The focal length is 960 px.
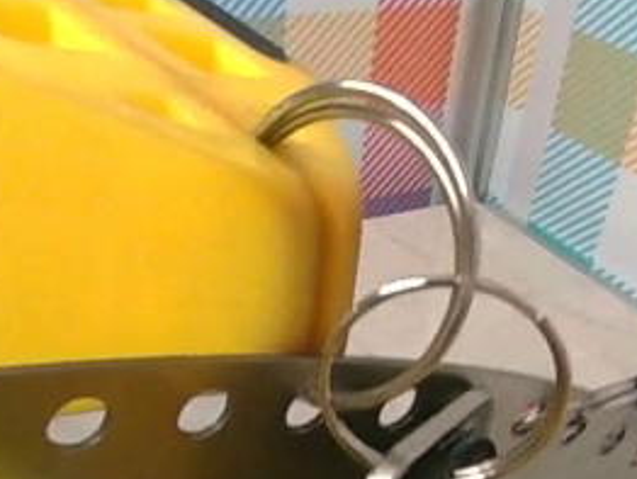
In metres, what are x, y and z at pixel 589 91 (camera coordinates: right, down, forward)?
(0.225, -0.121, 0.811)

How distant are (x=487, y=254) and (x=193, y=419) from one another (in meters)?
0.74

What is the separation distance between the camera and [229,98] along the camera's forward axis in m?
0.08

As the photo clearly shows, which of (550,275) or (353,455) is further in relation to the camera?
(550,275)

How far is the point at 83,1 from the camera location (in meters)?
0.09

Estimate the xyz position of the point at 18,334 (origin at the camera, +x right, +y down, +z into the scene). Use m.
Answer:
(-0.021, 0.007, 0.066)

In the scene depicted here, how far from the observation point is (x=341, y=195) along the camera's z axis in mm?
72

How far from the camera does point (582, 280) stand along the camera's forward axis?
2.521ft

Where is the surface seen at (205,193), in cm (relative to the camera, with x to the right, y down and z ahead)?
(-0.8, -0.3, 6.6)

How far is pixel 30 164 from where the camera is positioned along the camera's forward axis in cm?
6.5

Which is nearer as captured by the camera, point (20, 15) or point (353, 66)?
point (20, 15)

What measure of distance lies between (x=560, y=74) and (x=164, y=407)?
814 mm

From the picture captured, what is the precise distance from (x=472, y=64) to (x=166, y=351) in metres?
0.85

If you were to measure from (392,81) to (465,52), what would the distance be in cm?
7.6

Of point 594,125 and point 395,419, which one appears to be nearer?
point 395,419

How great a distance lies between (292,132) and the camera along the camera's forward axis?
3.11 inches

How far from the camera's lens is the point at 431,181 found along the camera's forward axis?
946mm

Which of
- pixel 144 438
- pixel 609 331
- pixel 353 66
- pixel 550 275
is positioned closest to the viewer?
pixel 144 438

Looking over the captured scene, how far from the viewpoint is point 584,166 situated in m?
0.83

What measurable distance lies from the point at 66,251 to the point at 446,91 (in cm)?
86.1

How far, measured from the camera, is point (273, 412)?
70mm

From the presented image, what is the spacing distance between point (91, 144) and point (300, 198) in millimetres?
15

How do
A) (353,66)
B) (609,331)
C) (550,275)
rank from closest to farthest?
(609,331) < (550,275) < (353,66)
